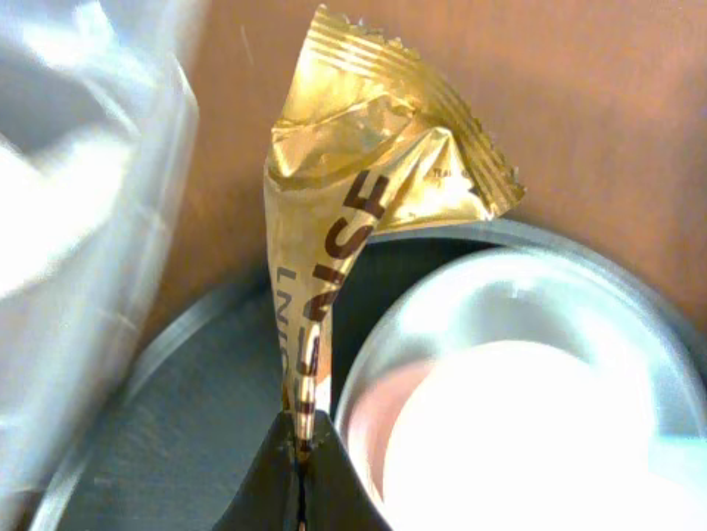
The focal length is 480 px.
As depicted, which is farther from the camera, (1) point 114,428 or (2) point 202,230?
(2) point 202,230

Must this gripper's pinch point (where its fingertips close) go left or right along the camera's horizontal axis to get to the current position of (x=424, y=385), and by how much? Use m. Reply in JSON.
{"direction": "right", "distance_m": 0.030}

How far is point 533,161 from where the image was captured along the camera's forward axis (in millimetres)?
280

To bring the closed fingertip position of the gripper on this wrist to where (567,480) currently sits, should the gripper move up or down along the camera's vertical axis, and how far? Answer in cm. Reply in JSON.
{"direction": "down", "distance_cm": 2.9}

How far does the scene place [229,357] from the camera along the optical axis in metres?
0.21

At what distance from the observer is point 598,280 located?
9.48 inches

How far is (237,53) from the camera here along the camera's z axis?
24.1cm

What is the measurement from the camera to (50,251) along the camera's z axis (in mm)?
189

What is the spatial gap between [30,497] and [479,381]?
175 mm

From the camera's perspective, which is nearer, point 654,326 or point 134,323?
point 134,323

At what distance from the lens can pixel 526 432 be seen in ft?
0.48

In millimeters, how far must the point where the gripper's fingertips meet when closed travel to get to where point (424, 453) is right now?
57

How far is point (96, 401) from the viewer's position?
176 mm

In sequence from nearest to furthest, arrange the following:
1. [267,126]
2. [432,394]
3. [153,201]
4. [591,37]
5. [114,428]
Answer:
1. [432,394]
2. [114,428]
3. [153,201]
4. [267,126]
5. [591,37]

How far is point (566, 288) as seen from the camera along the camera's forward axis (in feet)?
0.80

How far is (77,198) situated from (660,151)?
0.33 m

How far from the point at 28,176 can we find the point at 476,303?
0.689ft

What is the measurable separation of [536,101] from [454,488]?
0.23m

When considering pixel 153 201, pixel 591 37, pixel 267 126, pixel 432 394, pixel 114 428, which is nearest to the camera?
pixel 432 394

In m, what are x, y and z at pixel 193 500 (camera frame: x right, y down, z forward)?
(-0.067, 0.098, 0.192)

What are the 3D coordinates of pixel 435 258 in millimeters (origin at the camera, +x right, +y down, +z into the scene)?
(40, -3, 241)

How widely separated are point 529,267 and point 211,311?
0.15 metres

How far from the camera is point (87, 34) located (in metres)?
0.20

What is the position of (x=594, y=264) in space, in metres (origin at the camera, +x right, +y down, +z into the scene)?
(0.117, 0.000, 0.246)

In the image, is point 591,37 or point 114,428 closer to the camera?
point 114,428

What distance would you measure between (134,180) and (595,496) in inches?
7.89

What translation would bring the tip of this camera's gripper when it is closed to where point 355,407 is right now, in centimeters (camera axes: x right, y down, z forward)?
(1.1, 2.5, 10.4)
